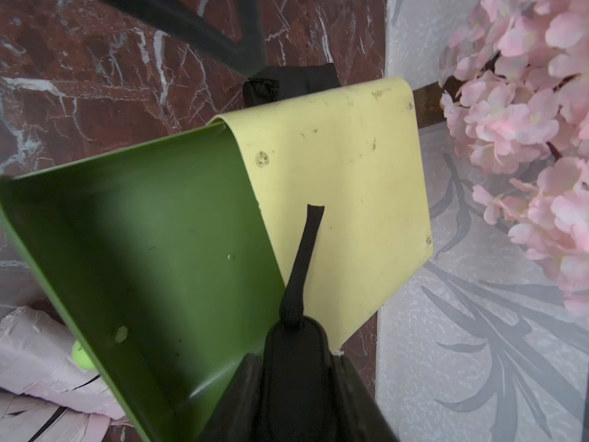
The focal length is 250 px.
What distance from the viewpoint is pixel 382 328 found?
65.7 cm

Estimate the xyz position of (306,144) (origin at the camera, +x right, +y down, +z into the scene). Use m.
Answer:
(0.009, -0.050, 0.175)

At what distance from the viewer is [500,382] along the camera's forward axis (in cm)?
46.5

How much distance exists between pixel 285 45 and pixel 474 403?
0.735 m

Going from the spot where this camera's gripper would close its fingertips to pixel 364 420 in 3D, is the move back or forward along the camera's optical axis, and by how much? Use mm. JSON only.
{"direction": "back", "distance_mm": 32}

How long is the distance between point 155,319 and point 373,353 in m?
0.579

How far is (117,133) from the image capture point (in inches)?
11.54

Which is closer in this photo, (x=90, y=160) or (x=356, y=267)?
(x=90, y=160)

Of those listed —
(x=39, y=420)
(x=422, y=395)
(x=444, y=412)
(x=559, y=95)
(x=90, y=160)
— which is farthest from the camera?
(x=422, y=395)

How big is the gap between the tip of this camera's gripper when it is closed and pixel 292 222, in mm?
92

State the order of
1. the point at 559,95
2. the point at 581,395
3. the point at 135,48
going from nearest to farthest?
the point at 559,95 < the point at 135,48 < the point at 581,395

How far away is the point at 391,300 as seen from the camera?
636mm

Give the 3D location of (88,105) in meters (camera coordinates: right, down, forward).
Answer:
(-0.229, -0.119, 0.276)

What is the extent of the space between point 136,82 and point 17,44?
0.321ft

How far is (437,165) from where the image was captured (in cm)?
53.9

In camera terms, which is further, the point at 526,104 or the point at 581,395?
the point at 581,395

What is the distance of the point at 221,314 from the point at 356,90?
21.5 centimetres

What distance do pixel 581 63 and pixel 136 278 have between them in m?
0.353

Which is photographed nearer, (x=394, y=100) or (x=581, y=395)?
(x=394, y=100)

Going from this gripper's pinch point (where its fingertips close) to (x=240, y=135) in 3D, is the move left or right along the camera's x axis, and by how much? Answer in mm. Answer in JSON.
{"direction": "left", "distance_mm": 33}

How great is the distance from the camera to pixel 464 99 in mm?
262

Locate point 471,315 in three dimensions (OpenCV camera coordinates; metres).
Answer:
(0.359, 0.179, 0.501)

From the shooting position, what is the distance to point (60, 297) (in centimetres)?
11.8

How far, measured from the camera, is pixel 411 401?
0.605m

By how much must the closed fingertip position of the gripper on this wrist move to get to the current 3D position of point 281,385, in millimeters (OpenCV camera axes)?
(-5, -4, -18)

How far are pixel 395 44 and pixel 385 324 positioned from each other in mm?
651

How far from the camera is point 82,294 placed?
14.1 cm
